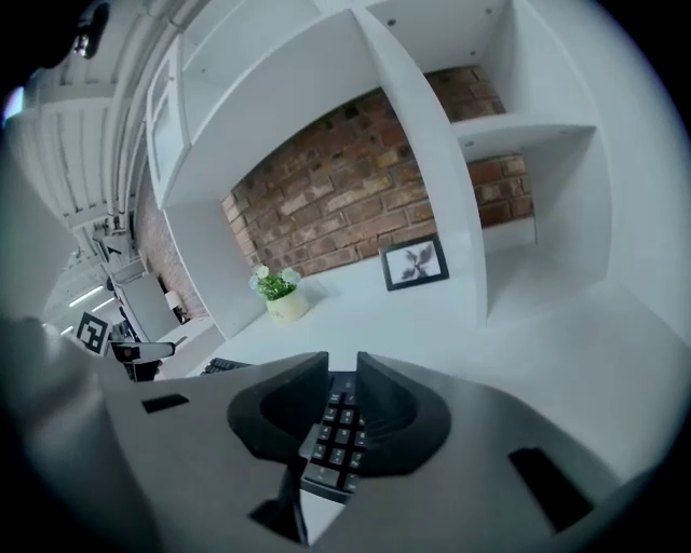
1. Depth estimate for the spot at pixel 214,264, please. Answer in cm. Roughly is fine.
50cm
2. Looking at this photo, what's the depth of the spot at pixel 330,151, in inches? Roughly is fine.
17in
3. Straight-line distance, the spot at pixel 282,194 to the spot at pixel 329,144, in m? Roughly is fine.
0.24m
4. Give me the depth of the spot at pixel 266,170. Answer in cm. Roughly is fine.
52cm
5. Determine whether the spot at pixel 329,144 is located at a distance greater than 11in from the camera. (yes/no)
Yes
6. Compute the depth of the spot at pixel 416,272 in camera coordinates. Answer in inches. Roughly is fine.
15in
